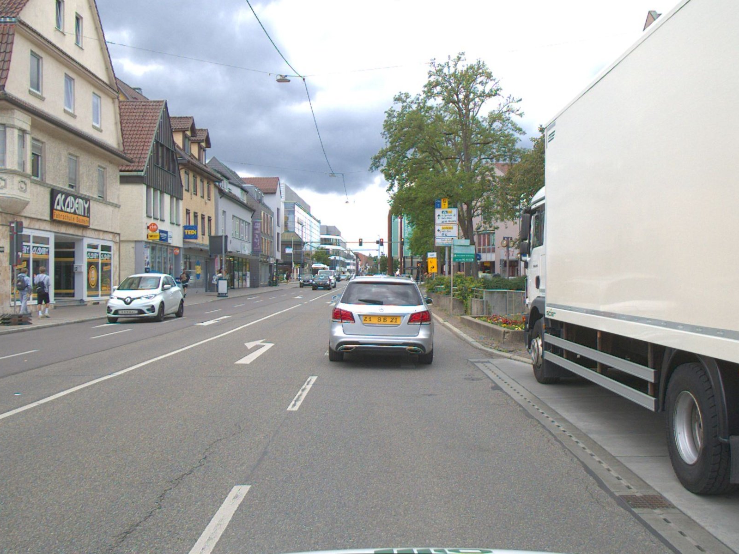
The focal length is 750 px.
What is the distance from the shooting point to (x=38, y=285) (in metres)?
25.9

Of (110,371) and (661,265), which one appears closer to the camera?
(661,265)

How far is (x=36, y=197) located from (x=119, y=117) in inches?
397

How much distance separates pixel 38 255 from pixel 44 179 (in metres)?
3.03

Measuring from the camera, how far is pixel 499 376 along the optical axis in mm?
11632

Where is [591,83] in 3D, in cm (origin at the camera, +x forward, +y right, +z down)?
(782, 236, -195)

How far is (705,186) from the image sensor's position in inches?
201

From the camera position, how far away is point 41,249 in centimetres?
2960

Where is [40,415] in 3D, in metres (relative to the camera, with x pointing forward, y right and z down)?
(7.89, -3.42, 1.38)

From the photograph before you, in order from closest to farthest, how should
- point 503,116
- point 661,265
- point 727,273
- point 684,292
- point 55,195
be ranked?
point 727,273 → point 684,292 → point 661,265 → point 55,195 → point 503,116

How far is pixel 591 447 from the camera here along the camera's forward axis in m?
6.93

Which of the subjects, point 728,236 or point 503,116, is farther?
point 503,116

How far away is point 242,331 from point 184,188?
1369 inches

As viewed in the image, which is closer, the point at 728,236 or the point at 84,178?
the point at 728,236

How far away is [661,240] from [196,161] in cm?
5342

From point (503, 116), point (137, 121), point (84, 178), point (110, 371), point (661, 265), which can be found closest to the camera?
point (661, 265)

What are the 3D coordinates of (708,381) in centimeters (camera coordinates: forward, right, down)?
(517, 239, 70)

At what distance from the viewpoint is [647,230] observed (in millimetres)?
6152

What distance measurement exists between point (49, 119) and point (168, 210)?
1888cm

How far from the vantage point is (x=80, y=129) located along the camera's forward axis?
110 ft

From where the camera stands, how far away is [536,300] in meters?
11.2

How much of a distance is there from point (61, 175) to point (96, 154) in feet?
13.7

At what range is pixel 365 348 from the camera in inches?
466
